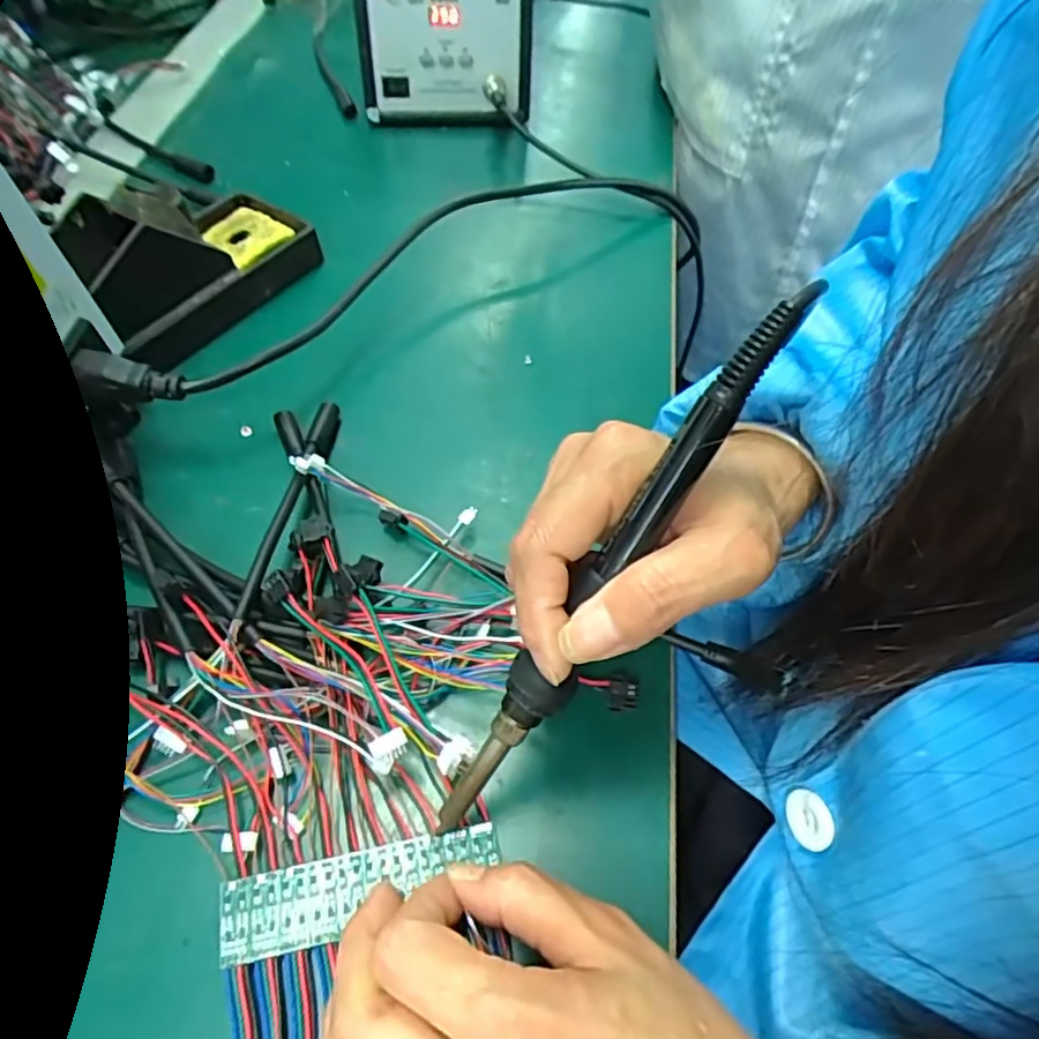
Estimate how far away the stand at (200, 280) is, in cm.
40.9
